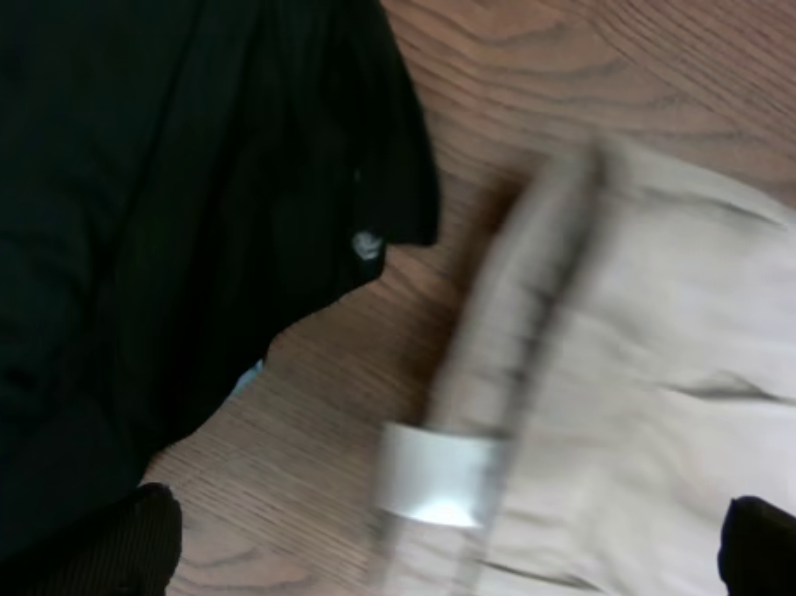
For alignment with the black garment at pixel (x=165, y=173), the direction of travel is left.
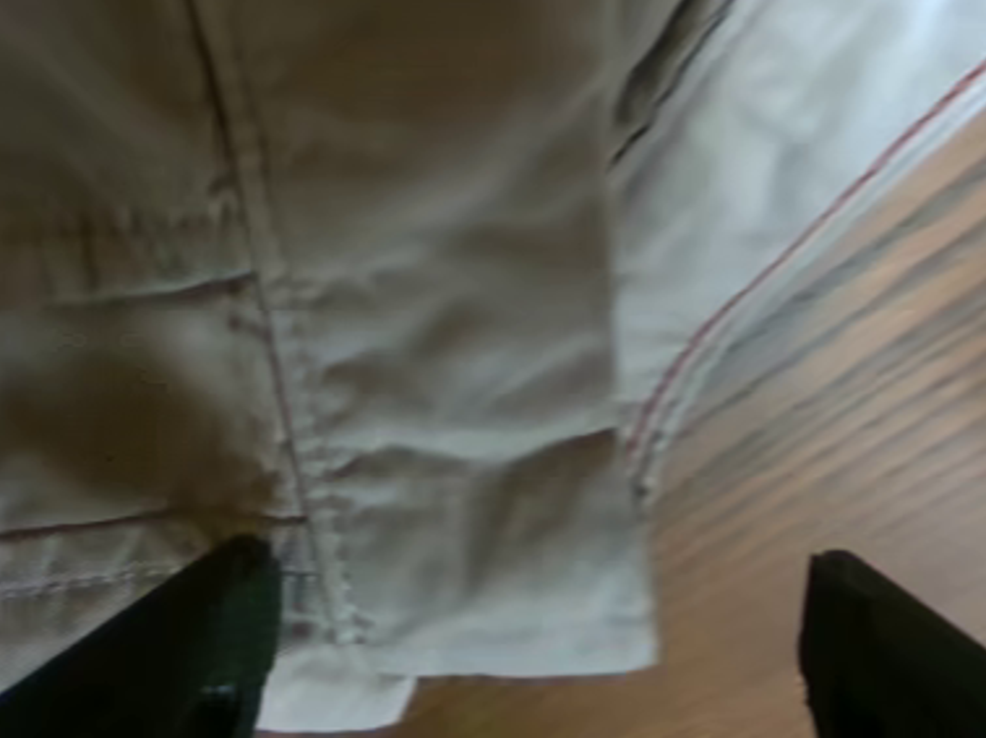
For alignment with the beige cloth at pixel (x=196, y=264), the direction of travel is left.
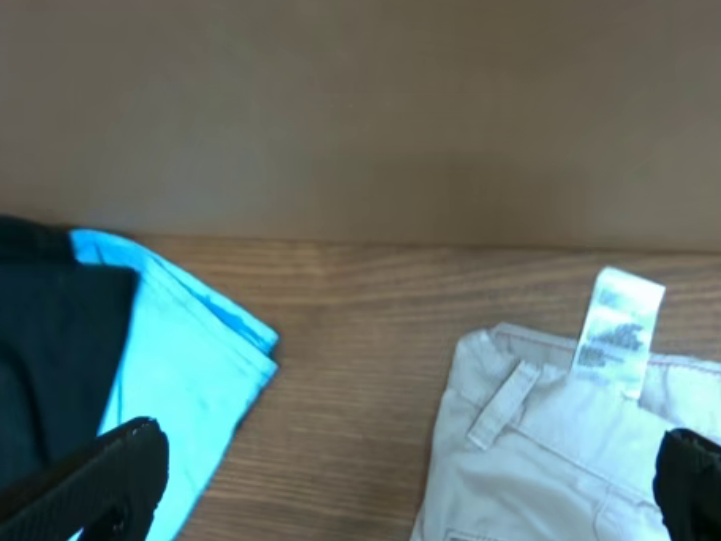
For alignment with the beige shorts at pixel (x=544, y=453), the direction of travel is right.
